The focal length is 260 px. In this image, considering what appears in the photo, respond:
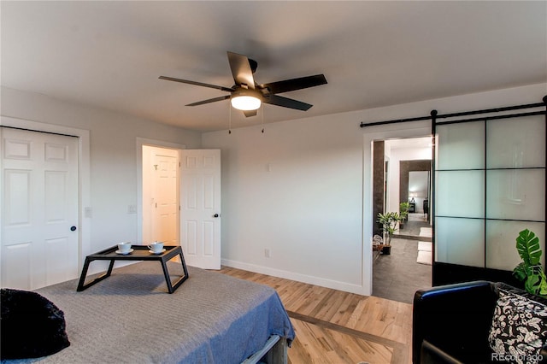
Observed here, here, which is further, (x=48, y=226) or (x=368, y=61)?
(x=48, y=226)

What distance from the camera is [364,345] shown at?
2.30m

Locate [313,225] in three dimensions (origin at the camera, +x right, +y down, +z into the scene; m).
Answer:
(0.57, 0.62, 3.75)

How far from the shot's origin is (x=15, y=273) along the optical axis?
2650 mm

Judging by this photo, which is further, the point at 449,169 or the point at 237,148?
the point at 237,148

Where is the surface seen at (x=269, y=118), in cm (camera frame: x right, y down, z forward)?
(-6, -92, 379)

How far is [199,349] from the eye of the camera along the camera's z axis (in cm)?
125

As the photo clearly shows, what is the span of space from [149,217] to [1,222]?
2.64 metres

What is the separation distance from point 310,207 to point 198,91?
83.6 inches

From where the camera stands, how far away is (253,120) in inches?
153

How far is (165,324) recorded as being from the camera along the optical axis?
1351 mm

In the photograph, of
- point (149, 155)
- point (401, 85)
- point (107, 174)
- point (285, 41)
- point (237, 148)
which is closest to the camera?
point (285, 41)

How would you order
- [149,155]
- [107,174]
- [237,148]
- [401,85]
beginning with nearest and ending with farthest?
[401,85] < [107,174] < [237,148] < [149,155]

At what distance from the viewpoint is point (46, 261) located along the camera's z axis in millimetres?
2873

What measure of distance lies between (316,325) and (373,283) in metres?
1.51

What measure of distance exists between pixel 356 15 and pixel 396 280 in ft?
11.9

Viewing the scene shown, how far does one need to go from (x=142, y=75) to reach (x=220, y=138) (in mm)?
2336

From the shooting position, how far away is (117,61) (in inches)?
80.2

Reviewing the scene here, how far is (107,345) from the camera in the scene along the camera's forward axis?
1183mm

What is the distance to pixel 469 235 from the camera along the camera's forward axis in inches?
110

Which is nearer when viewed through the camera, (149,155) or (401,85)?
(401,85)

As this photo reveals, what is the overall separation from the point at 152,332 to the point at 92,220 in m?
2.54

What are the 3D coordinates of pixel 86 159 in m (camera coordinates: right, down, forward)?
(-2.26, -0.27, 3.18)
